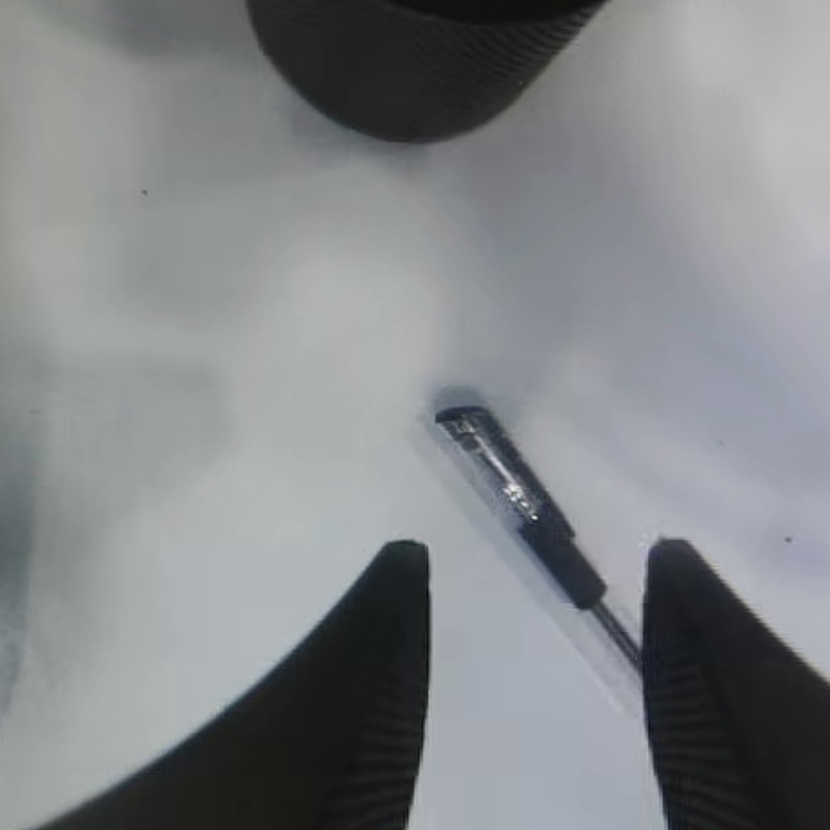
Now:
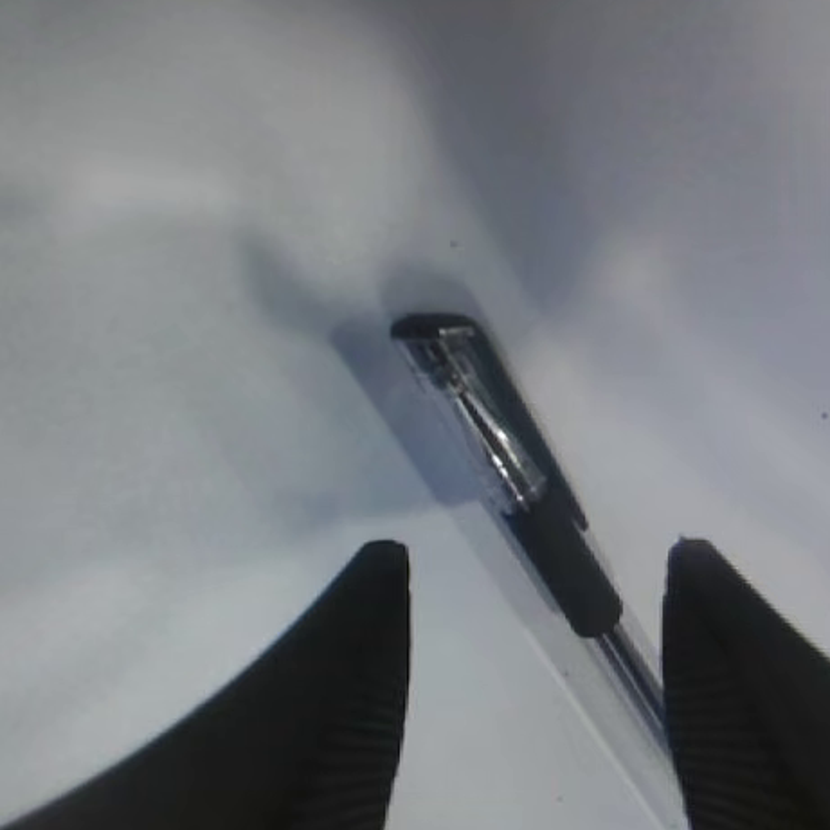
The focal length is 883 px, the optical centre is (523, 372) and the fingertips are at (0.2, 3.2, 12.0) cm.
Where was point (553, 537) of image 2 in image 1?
[551, 543]
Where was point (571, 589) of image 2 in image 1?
[567, 573]
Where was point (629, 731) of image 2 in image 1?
[617, 672]
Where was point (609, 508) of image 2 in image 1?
[587, 522]
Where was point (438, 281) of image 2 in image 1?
[464, 389]
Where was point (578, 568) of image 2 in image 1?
[570, 558]
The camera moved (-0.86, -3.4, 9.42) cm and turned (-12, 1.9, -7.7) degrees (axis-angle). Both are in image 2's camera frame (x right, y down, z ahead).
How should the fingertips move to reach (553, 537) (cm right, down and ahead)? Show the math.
Same point in image 1: (551, 543)
Lens distortion: small
Without the rotation = (551, 543) rotated by (12, -1.9, 7.7) degrees = (511, 357)
Parallax in y = 357 - 537 = -180 px
Pixels from centre = 357 - 372 = -15 px
Depth = (focal length * move down - pixels from centre * move ahead) / parallax = (883 * (-3.4) - (-15) * 9.42) / (-180) = (-3002.2 - (-141.3)) / (-180) = -2860.9 / (-180) = 15.9 cm
Right of the camera = (x - centre x) * depth / focal length = (553 - 523) * 15.9 / 883 = 0.5 cm
Down from the camera = (y - centre y) * depth / focal length = (537 - 372) * 15.9 / 883 = 3.0 cm
Offset = (right, down, depth) - fingertips = (0.5, 3.0, 15.9) - (0.2, 3.2, 12.0) = (0.3, -0.2, 3.9) cm
Is that point where the fingertips would close? no
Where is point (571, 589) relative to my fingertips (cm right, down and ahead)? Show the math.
Same point in image 1: (567, 573)
Lens distortion: small
Without the rotation = (567, 573) rotated by (12, -1.9, 7.7) degrees = (523, 387)
Parallax in y = 387 - 589 = -202 px
Pixels from centre = 387 - 372 = 15 px
Depth = (focal length * move down - pixels from centre * move ahead) / parallax = (883 * (-3.4) - 15 * 9.42) / (-202) = (-3002.2 - 141.3) / (-202) = -3143.5 / (-202) = 15.6 cm
Right of the camera = (x - centre x) * depth / focal length = (571 - 523) * 15.6 / 883 = 0.8 cm
Down from the camera = (y - centre y) * depth / focal length = (589 - 372) * 15.6 / 883 = 3.8 cm
Offset = (right, down, depth) - fingertips = (0.8, 3.8, 15.6) - (0.2, 3.2, 12.0) = (0.6, 0.6, 3.6) cm
Is that point where the fingertips would close? no
